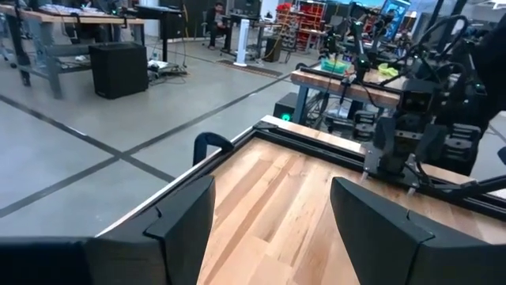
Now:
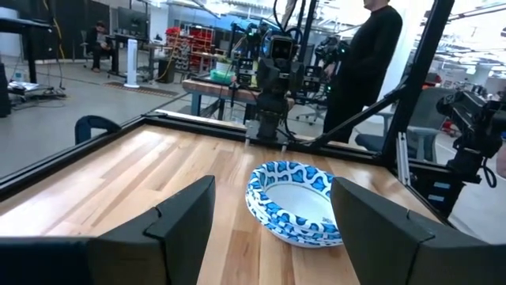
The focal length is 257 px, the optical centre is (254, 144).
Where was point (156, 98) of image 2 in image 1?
[261, 78]
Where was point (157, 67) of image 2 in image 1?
[265, 46]
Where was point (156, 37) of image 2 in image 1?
[267, 15]
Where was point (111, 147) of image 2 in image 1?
[223, 169]
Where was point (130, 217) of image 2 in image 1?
[240, 279]
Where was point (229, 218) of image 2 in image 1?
out of view
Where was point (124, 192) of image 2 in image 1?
[234, 239]
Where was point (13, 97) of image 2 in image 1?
[150, 74]
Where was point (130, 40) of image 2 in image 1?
[243, 20]
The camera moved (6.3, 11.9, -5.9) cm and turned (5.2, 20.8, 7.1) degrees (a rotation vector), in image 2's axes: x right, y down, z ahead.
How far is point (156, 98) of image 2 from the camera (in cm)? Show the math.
Match in image 1: (261, 78)
Lens distortion: small
With the camera's turn undone = (261, 78) rotated by (-5.2, -20.8, -7.1) degrees = (158, 105)
Parallax in y = 105 - 98 = 7 px, too small to triangulate
Depth by eye ~ 449.5 cm
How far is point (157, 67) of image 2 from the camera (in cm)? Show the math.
Match in image 1: (265, 46)
Lens distortion: small
With the camera's turn undone = (265, 46) rotated by (-5.2, -20.8, -7.1) degrees = (159, 72)
Parallax in y = 72 - 67 = 5 px, too small to triangulate
Depth by eye ~ 549.3 cm
